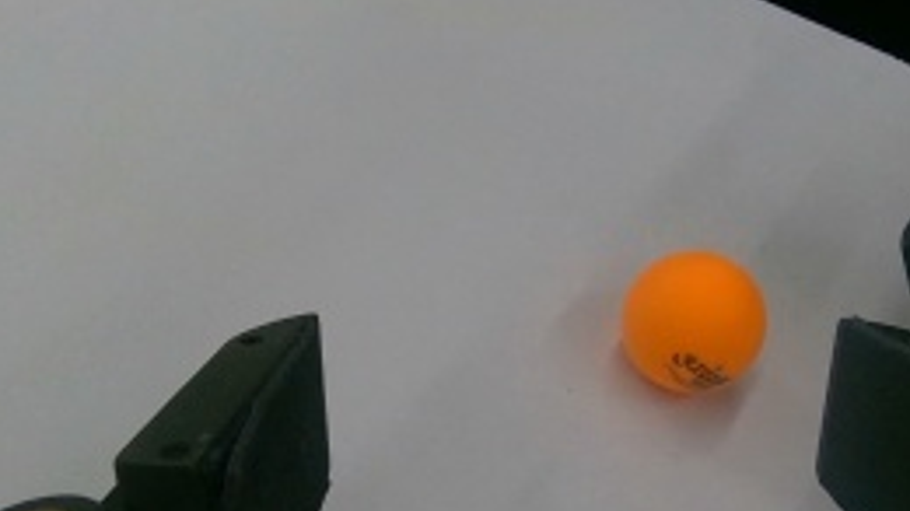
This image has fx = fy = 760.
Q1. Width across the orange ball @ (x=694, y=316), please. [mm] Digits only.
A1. 37

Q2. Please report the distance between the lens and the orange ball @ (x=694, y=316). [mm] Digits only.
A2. 199

